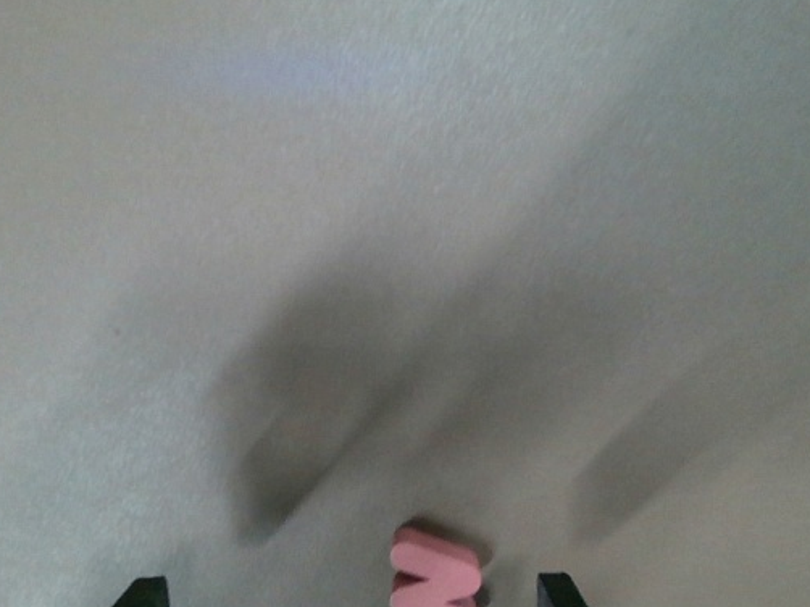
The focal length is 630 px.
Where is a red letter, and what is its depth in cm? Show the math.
Pixel: (434, 590)
Edge pixels: (392, 591), (478, 591)
Size in pixels = 478 − 392 = 86 px
True size ≈ 2.3 cm
Depth = focal length × true size / size in pixels = 630 × 2.3 / 86 = 16.8 cm
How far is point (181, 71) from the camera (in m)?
0.142
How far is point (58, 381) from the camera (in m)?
0.161
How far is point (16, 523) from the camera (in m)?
0.171
